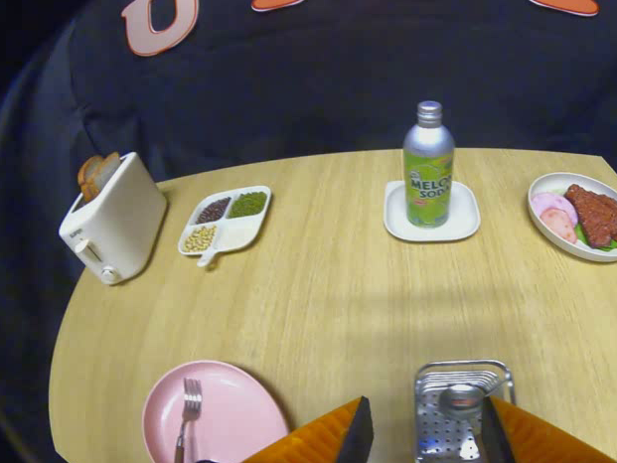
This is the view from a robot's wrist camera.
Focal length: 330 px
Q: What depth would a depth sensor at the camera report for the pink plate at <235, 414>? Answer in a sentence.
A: The pink plate at <235, 414> is at a depth of 303 mm.
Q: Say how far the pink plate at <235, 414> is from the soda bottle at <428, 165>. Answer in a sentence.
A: The segment joining the pink plate at <235, 414> and the soda bottle at <428, 165> has a length of 387 mm.
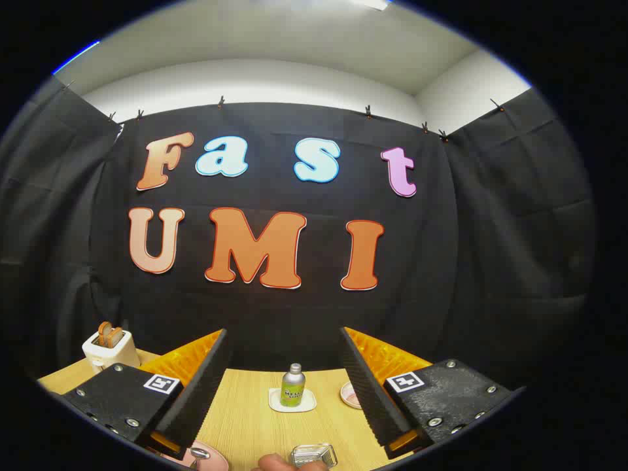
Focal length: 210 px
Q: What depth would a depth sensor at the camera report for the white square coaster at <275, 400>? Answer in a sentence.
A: The white square coaster at <275, 400> is at a depth of 431 mm.
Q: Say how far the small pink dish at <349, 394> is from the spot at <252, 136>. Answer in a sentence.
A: The segment joining the small pink dish at <349, 394> and the spot at <252, 136> has a length of 1131 mm.
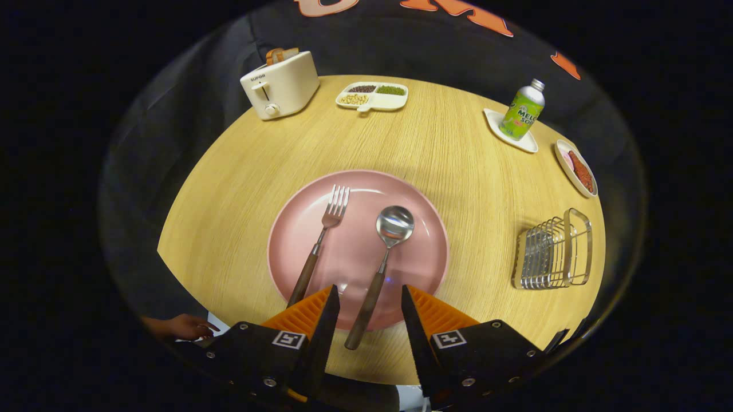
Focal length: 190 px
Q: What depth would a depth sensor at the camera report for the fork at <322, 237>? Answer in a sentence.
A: The fork at <322, 237> is at a depth of 217 mm.
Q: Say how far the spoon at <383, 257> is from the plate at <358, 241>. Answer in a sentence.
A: The segment joining the spoon at <383, 257> and the plate at <358, 241> has a length of 39 mm.
